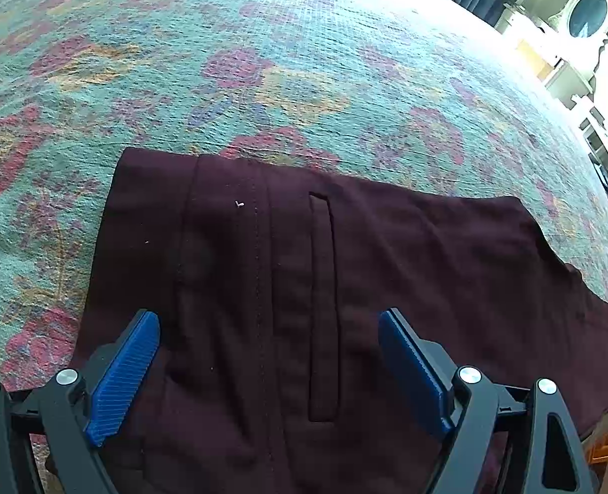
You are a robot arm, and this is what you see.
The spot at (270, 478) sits 3.7 inches from the camera.
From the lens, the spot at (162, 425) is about 3.7 inches away.
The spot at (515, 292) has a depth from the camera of 6.8 inches.
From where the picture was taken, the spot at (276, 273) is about 5.2 inches away.
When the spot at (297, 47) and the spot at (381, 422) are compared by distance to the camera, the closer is the spot at (381, 422).
